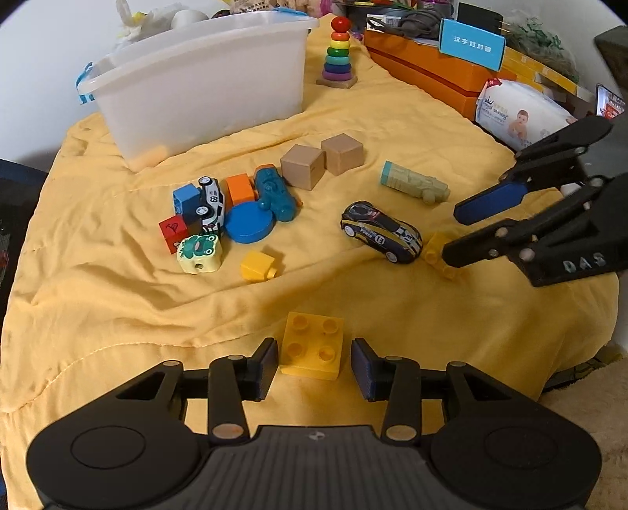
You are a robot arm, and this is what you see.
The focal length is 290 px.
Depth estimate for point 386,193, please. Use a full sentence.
The distance between the lens and point 386,193 is 23.8cm.
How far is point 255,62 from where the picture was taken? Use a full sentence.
From where the picture was taken, point 255,62 is about 24.4cm away.
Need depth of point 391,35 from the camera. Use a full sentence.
In this image, the depth of point 391,35 is roughly 38.0cm.
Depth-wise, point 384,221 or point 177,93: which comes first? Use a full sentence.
For point 384,221 versus point 177,93, closer to the camera is point 384,221.
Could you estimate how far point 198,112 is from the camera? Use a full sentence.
Point 198,112 lies at roughly 26.4cm from the camera.
